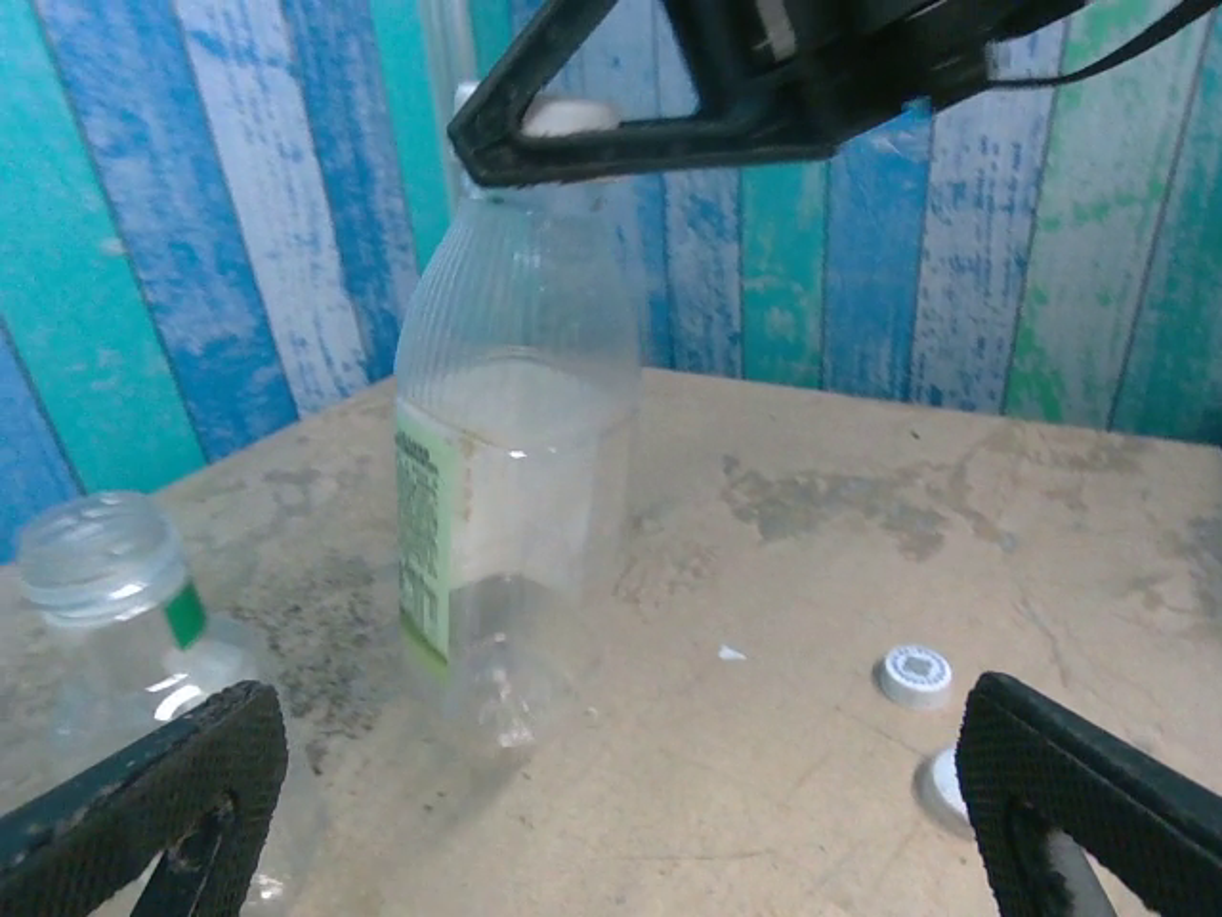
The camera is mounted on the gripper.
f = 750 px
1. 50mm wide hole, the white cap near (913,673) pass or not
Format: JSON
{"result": true}
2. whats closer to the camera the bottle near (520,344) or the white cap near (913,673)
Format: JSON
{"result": "bottle"}
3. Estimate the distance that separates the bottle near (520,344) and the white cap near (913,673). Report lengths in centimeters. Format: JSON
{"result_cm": 25.4}
